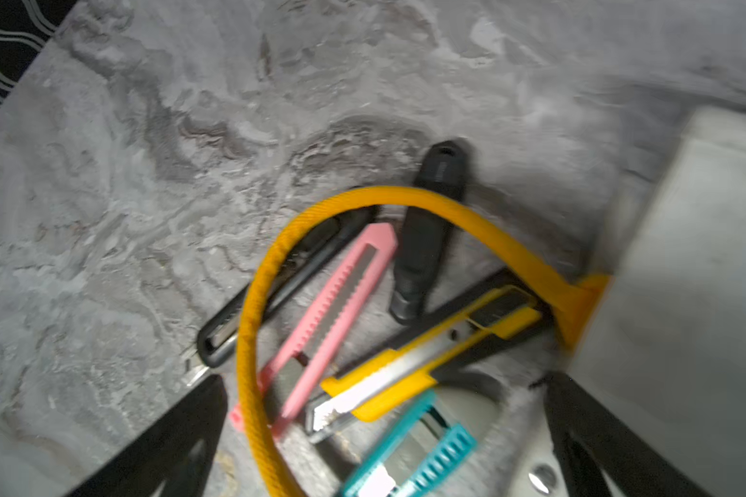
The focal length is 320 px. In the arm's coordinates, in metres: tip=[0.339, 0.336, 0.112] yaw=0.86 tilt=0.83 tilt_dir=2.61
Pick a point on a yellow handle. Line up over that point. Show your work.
Yellow handle: pixel (572, 300)
Where the gripper would land: (422, 368)
Offset right in the picture ≈ 0.072 m
Offset up in the picture ≈ 0.029 m
Picture right, in the arm's axes = (cos(yaw), sin(yaw)) = (cos(0.86), sin(0.86)) = (0.652, 0.758)
Picture up, in the arm's axes = (-sin(yaw), cos(yaw)) = (-0.758, 0.652)
Move = offset right × picture right + offset up × picture up = 0.072 × (0.652, 0.758) + 0.029 × (-0.758, 0.652) = (0.025, 0.073) m
Goal = tip + move = (0.339, 0.336) + (0.025, 0.073) = (0.364, 0.409) m
Length of the move = √(0.025² + 0.073²) = 0.077 m
Already lined up (within 0.02 m)? 0.077 ≥ 0.02, so no
